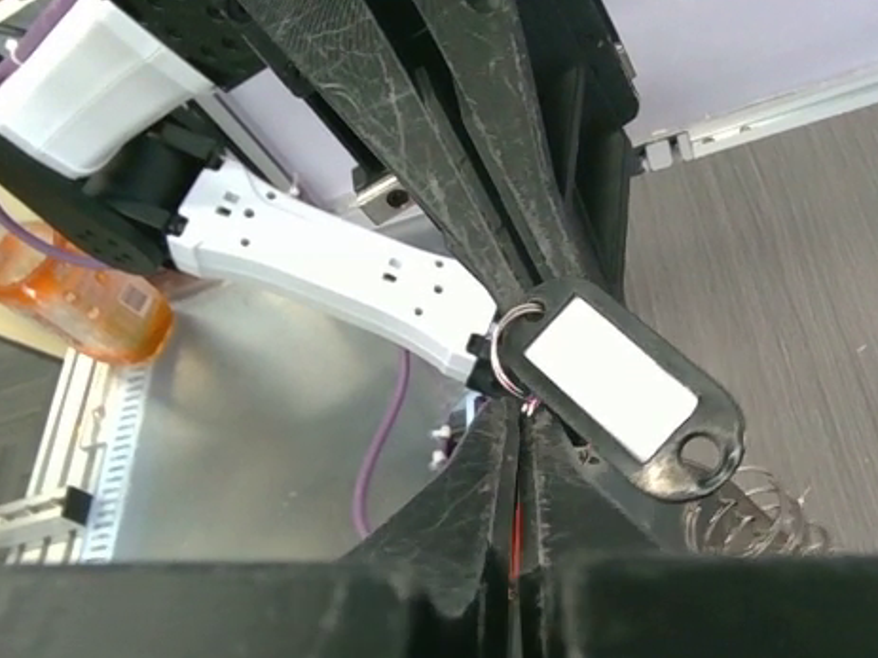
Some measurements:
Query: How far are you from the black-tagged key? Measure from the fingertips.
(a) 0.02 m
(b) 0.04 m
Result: (a) 0.02 m
